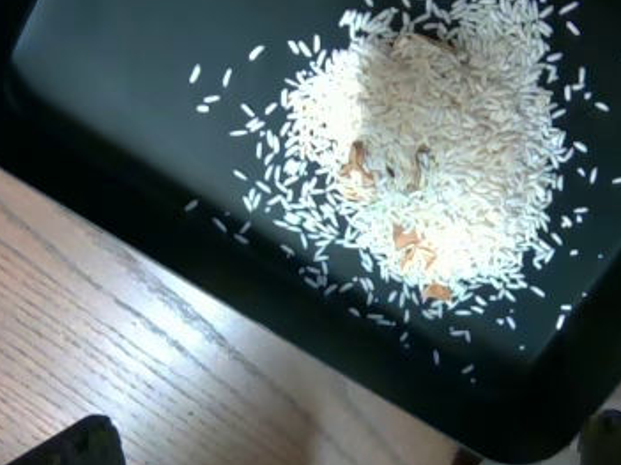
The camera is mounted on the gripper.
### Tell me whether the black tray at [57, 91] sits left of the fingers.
Yes.

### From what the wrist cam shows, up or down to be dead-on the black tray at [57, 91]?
Up, toward the black tray at [57, 91].

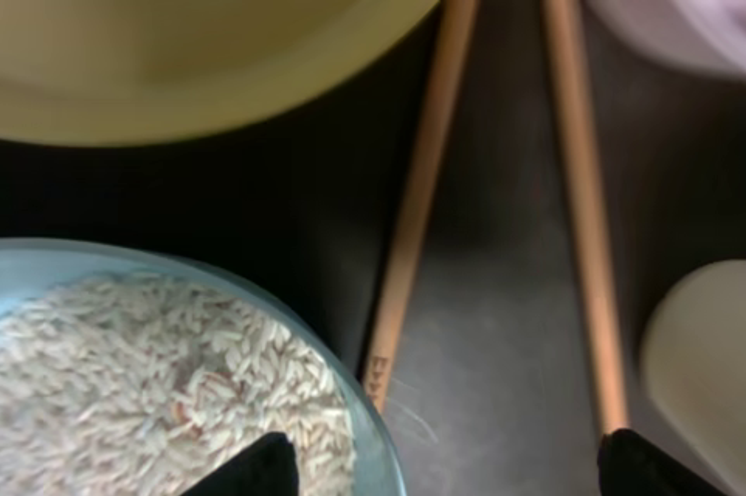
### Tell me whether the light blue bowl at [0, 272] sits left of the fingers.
Yes.

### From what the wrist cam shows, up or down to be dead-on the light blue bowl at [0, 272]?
Up, toward the light blue bowl at [0, 272].

